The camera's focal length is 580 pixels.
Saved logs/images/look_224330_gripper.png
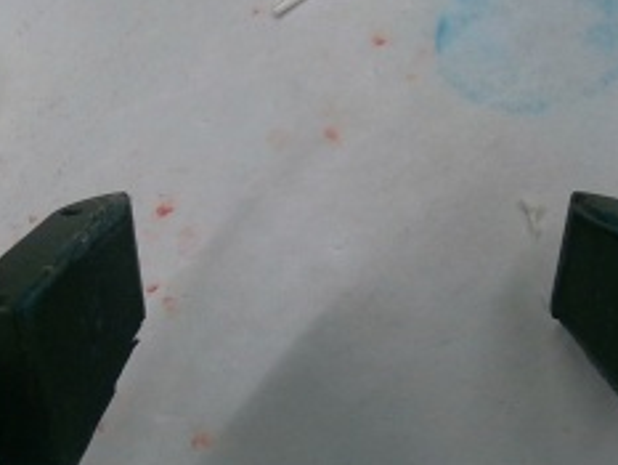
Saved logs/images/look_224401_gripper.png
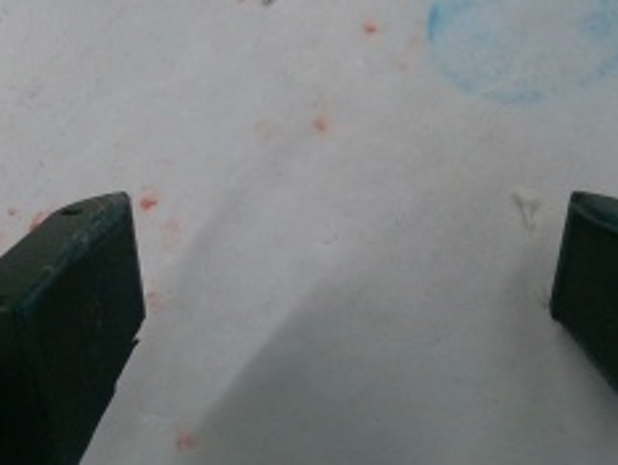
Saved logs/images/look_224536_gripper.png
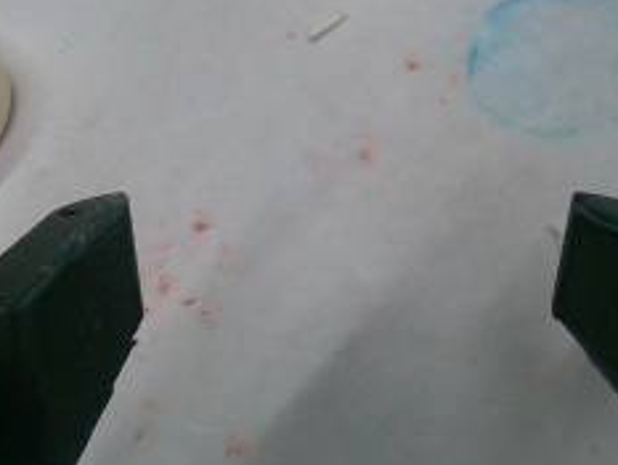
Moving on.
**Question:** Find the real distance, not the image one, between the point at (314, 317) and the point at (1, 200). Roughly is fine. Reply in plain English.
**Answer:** Roughly 5 inches in a straight line.

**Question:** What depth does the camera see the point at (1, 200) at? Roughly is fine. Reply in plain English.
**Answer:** It's 7 inches away.

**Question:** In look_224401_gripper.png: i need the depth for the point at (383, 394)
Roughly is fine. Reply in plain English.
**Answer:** That's 4 inches.

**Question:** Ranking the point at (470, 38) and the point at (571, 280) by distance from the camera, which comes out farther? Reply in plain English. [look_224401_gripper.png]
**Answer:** The point at (470, 38) sits farther back.

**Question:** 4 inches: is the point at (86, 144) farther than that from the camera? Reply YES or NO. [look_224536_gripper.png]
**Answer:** YES.

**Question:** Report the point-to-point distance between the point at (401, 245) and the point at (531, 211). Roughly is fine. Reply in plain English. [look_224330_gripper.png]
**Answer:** 1 inch or so.

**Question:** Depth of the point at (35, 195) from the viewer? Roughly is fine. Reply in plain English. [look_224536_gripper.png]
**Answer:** 7 inches from the camera.

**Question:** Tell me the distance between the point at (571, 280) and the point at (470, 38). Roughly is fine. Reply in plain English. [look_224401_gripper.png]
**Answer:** Approximately 3 inches.

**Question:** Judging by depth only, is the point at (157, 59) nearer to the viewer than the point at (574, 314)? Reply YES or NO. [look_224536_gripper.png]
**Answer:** NO.

